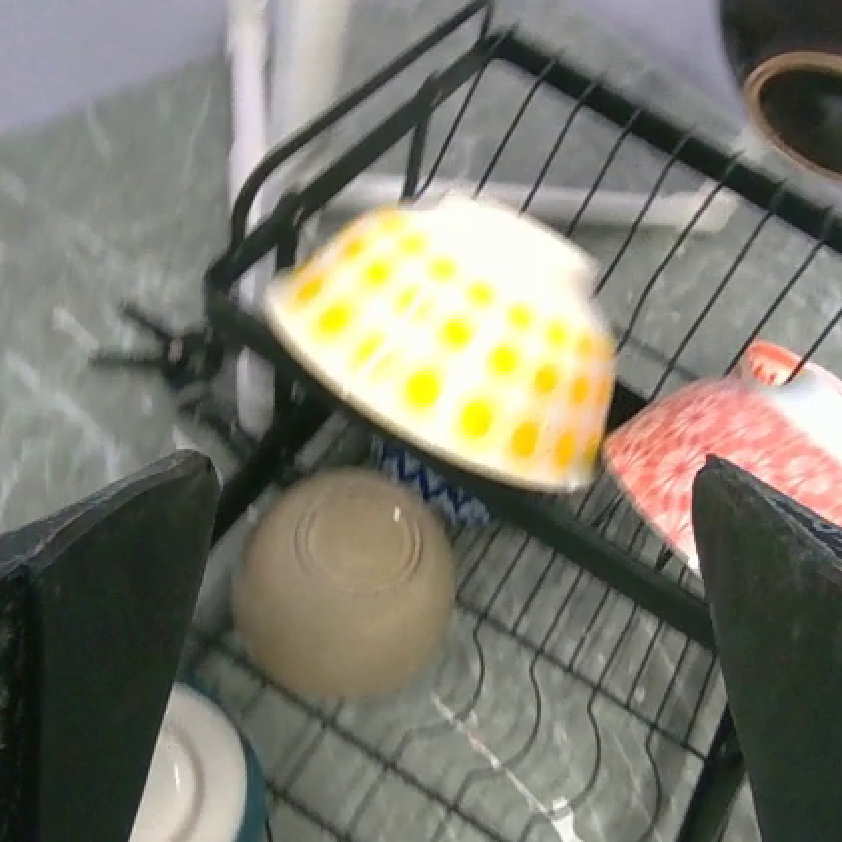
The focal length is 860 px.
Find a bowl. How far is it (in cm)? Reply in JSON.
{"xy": [435, 318], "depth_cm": 22.8}
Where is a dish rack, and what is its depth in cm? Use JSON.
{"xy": [559, 737], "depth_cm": 45.6}
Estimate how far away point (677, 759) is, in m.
0.464
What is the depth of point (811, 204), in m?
0.368
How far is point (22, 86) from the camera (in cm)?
60.4
